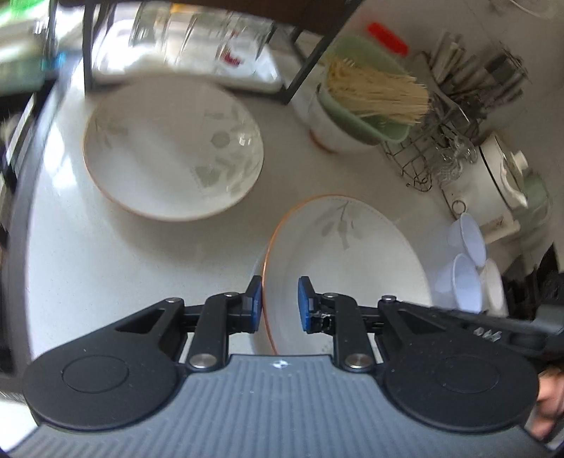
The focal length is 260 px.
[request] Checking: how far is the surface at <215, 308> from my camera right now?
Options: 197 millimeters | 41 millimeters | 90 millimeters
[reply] 90 millimeters
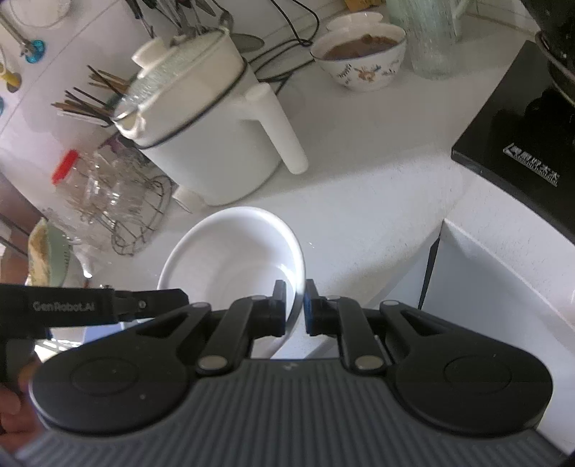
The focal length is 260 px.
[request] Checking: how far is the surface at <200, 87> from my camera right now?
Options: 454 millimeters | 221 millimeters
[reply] 221 millimeters
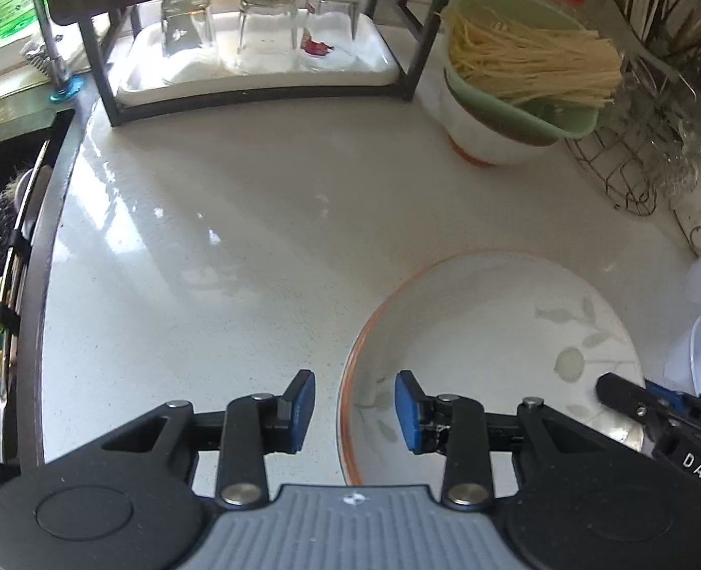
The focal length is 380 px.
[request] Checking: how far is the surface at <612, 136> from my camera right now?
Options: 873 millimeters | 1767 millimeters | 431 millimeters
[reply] 431 millimeters
